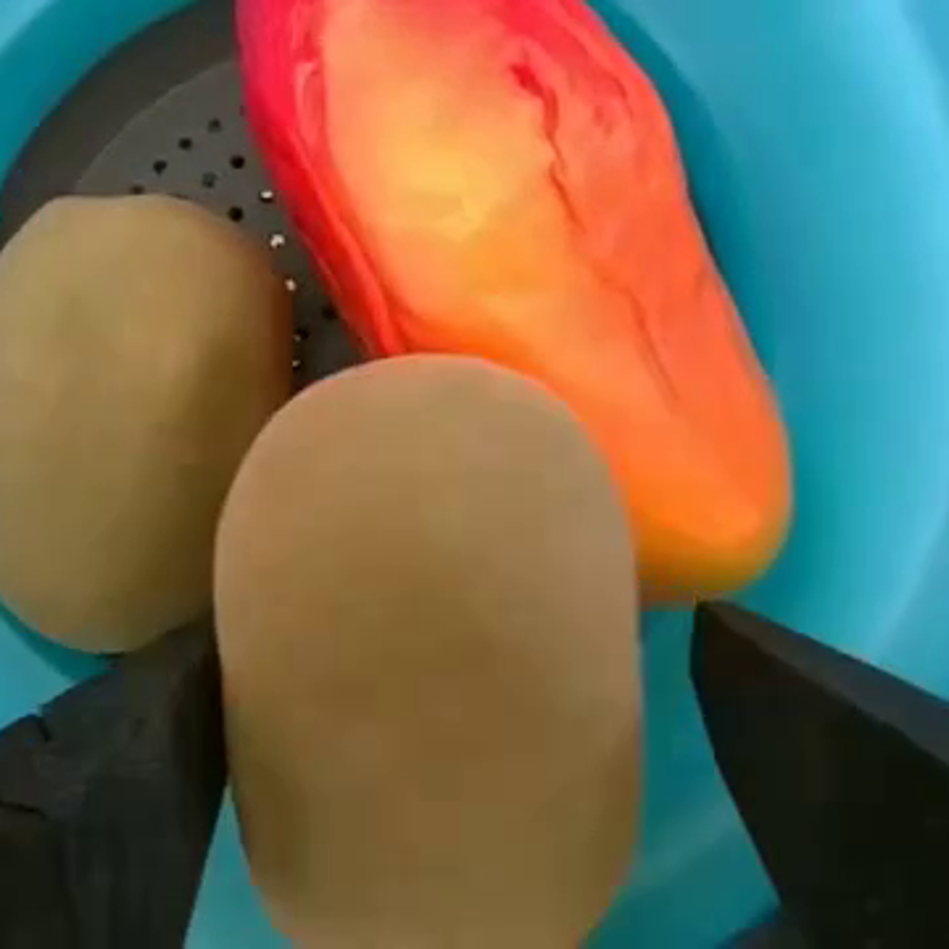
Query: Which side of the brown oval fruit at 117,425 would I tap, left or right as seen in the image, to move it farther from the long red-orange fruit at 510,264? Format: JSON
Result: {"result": "right"}
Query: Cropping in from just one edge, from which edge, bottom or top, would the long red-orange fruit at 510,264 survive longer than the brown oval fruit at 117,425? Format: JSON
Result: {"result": "bottom"}
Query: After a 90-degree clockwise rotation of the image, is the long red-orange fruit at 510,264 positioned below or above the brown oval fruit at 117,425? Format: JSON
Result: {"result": "below"}
